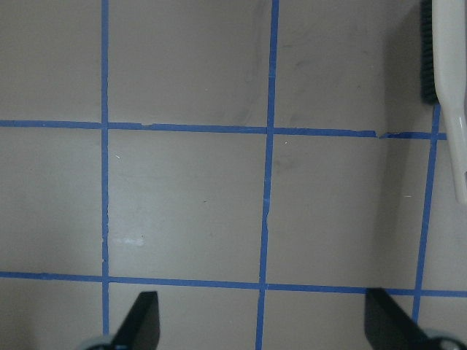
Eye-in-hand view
What forward advance puts the fingertips level with the brush handle at x=446, y=54?
Answer: 27.9 centimetres
Does reaching the brush handle at x=446, y=54 mean moving the hand left or right?
Answer: Right
In the wrist cam view, is the brush handle at x=446, y=54 up or down from where the gripper points, and by how much?
Answer: Up 18.5 centimetres
